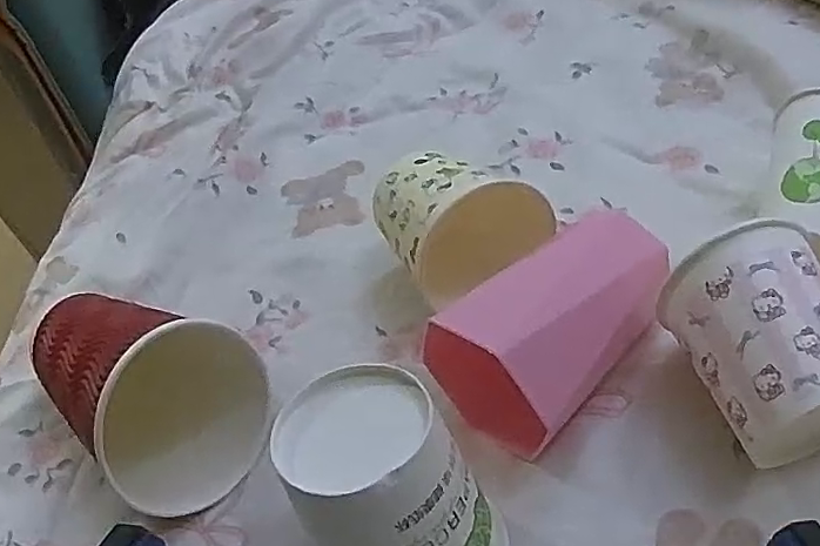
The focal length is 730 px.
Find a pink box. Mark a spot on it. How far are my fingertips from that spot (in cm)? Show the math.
Where the fingertips would meet: at (471, 524), depth: about 12.9 cm
Pink box: at (537, 335), depth: about 25.5 cm
Forward = object depth - fingertip depth = 25.5 - 12.9 = 12.6 cm
Right of the fingertips: about 2.4 cm
Down from the fingertips: about -3.3 cm
Total distance = sqrt(forward^2 + right^2 + down^2) = sqrt(12.6^2 + 2.4^2 + (-3.3)^2) = 13.2 cm
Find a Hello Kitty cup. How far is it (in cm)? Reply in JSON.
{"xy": [752, 303], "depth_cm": 23.5}
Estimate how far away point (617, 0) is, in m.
0.512
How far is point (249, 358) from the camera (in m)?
0.304
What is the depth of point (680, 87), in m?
0.425
